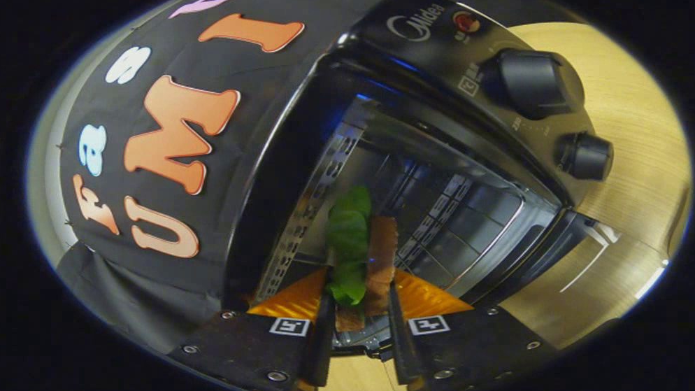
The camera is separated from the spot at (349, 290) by 10.8 centimetres.
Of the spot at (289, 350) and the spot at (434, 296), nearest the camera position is the spot at (289, 350).
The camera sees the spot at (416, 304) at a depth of 9.3 centimetres.
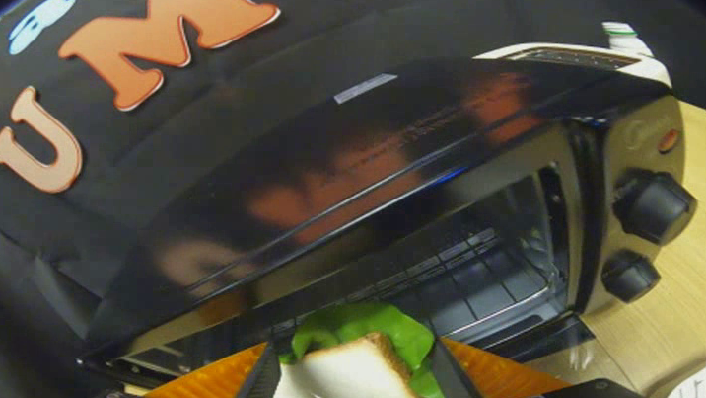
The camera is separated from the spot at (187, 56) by 46.5 centimetres.
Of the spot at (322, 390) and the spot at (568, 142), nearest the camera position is the spot at (568, 142).
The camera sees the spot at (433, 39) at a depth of 52.5 centimetres.
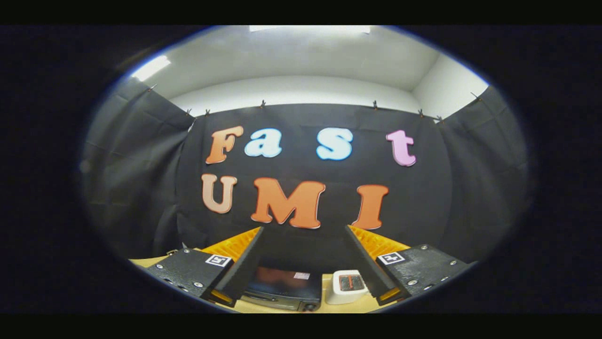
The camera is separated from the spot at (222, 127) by 92.2 centimetres.
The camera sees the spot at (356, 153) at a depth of 78.9 centimetres.
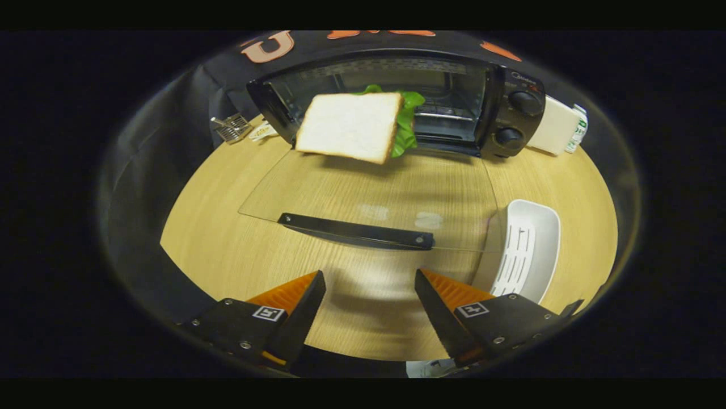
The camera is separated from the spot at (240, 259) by 21.1 centimetres.
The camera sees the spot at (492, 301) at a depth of 7.3 centimetres.
